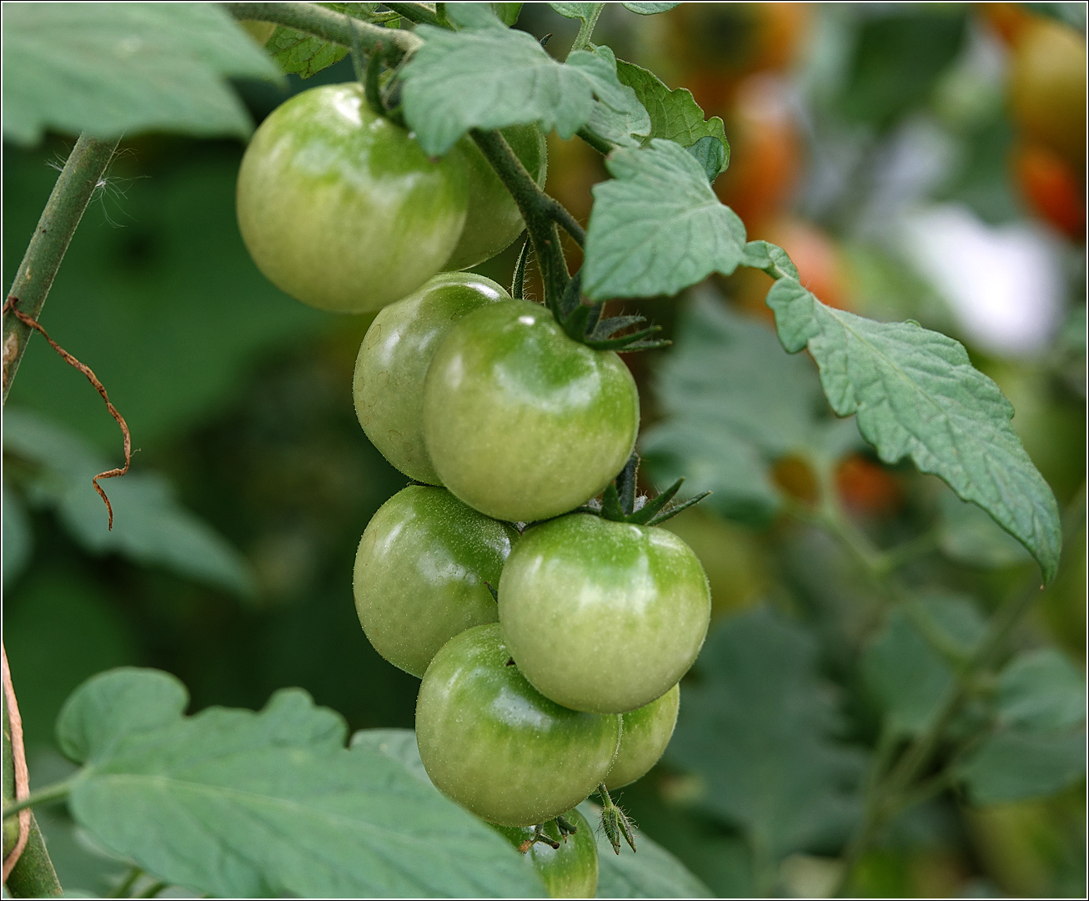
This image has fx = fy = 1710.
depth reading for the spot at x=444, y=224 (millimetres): 373
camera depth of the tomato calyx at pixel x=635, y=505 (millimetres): 422
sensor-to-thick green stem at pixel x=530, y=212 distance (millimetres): 382
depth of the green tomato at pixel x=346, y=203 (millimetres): 362
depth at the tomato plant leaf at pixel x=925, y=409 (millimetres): 387
